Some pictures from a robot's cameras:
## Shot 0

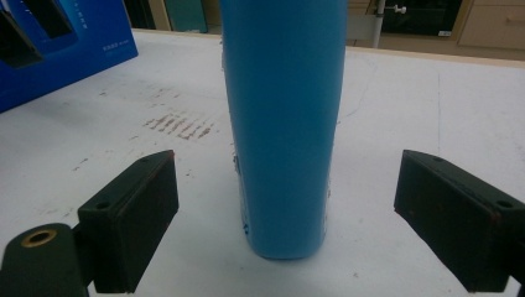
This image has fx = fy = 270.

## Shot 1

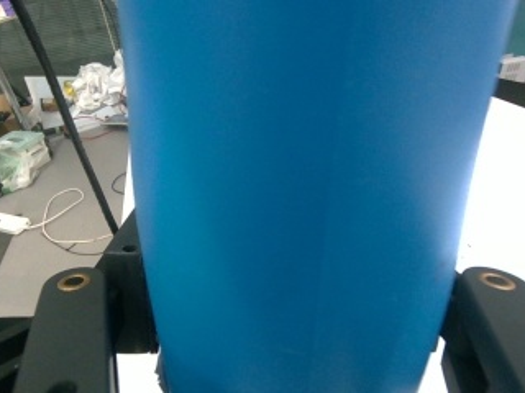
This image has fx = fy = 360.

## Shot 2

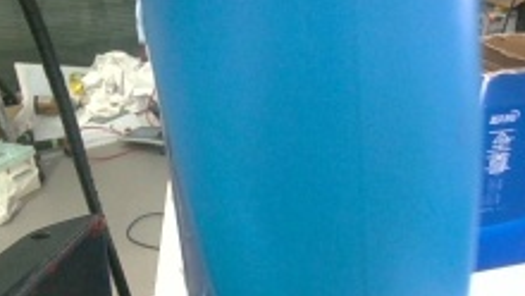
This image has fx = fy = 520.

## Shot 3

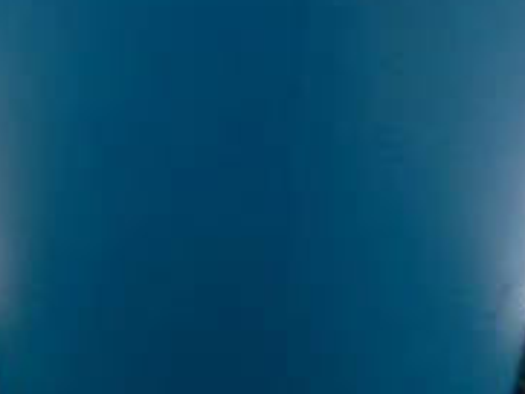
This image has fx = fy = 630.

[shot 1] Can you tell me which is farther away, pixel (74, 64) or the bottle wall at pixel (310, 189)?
pixel (74, 64)

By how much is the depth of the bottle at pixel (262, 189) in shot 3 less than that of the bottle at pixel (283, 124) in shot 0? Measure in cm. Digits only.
6.6

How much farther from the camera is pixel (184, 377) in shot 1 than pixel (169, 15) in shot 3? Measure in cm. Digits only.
2.6

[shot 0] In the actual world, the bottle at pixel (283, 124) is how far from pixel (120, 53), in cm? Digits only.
45.8

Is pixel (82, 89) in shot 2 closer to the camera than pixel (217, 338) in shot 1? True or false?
false

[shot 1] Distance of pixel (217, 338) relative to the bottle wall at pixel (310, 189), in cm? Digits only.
3.2

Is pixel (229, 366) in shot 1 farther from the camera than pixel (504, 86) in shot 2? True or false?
false

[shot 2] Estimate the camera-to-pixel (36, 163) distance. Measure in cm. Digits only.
276.5

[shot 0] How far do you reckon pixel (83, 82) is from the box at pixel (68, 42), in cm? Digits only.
5.8

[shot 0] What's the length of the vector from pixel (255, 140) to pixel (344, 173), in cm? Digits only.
13.1

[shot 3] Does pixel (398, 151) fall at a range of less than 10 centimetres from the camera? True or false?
true

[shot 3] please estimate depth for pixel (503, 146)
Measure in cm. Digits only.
5.5

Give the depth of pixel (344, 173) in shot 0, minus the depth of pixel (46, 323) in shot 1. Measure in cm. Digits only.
16.9

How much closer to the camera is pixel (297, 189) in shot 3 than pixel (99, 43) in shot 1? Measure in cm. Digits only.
297.8

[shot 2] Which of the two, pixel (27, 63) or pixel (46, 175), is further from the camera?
pixel (27, 63)

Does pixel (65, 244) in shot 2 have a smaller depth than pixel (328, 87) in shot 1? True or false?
false

